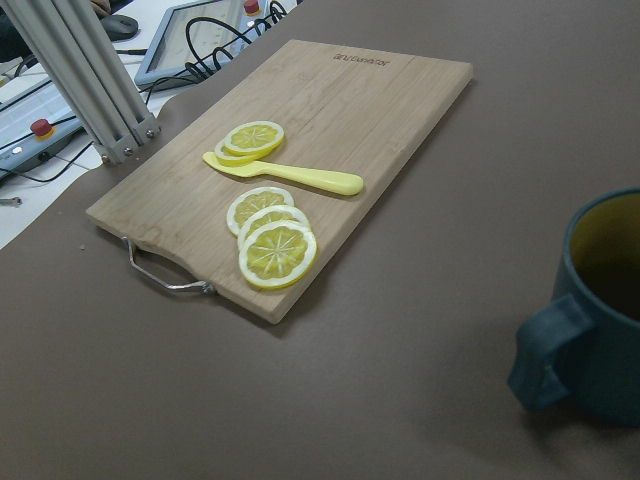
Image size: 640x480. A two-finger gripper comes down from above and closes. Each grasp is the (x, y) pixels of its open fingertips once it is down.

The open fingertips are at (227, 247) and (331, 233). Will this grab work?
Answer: Yes

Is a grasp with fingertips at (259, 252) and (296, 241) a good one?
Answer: No

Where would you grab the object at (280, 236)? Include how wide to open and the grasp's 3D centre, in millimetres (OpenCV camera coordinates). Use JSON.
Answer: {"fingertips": [[227, 262], [329, 232]], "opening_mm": 80, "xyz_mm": [-32, 3, 353]}

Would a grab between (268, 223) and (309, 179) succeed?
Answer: No

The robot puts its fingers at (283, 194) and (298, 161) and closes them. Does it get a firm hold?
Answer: Yes

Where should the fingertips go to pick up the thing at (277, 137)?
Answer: [[267, 195], [306, 155]]

